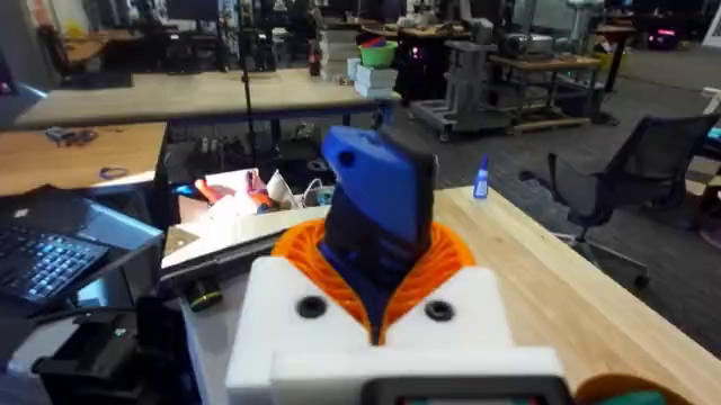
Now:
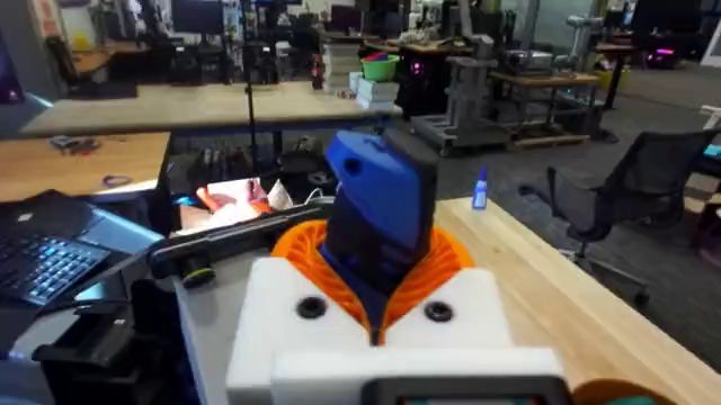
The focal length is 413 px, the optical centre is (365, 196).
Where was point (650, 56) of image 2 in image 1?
[651, 38]
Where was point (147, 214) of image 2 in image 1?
[145, 205]
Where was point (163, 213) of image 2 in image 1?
[162, 204]
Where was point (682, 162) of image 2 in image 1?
[684, 146]
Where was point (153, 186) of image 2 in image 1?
[151, 177]
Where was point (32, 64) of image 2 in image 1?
[24, 54]
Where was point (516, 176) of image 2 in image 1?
[517, 159]
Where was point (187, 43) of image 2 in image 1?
[181, 30]
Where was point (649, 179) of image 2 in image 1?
[651, 163]
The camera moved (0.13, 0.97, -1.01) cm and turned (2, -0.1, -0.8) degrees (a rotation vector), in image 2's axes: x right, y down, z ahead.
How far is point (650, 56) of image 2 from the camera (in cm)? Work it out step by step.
Same point in image 1: (651, 38)
Lens distortion: small
Without the rotation = (651, 38) rotated by (-2, 0.1, 0.8) degrees = (651, 58)
Disparity in y = 58 - 56 = 2 px, too small to triangulate
Depth by eye ≈ 554.6 cm
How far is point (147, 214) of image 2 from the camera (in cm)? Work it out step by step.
Same point in image 1: (145, 205)
Lens distortion: small
Without the rotation = (145, 205) rotated by (-2, 0.1, 0.8) degrees = (145, 216)
Disparity in x = 145 - 147 = -2 px, too small to triangulate
Depth by eye ≈ 127.8 cm
